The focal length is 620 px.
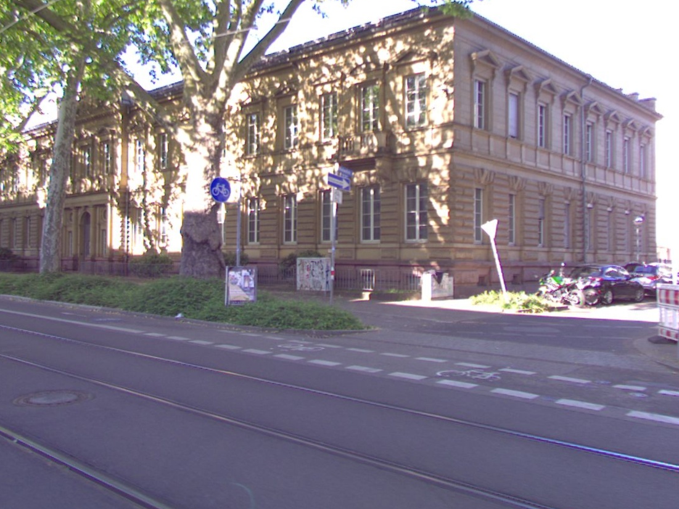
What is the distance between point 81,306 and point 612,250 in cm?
2844

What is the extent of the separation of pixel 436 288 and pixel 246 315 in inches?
376

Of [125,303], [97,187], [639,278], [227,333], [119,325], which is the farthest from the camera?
[97,187]

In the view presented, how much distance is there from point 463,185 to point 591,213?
12.9m

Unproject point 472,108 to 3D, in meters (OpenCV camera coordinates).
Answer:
(5.04, -5.46, 23.84)

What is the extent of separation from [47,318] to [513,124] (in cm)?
2014

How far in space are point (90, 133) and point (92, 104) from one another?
1.85 m

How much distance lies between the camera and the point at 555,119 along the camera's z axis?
29.4 m

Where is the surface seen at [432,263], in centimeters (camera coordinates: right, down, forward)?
(341, 32, 2323)

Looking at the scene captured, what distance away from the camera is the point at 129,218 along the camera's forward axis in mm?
36718

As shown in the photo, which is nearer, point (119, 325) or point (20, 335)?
point (20, 335)

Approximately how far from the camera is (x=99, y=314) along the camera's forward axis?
16295 millimetres

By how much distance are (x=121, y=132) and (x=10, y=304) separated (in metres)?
20.1

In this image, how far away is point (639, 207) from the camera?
1476 inches

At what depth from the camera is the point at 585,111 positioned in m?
31.7

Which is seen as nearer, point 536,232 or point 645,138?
point 536,232

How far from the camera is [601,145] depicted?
33.5 metres

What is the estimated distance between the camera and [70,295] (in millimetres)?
18188

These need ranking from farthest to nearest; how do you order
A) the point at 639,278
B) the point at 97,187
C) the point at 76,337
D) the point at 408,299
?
the point at 97,187
the point at 639,278
the point at 408,299
the point at 76,337

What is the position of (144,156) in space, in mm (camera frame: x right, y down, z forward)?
(-11696, -5702, 35908)

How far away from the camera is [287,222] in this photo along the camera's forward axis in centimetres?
2954

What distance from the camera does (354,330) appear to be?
1321 cm

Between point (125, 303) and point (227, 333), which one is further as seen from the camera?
point (125, 303)
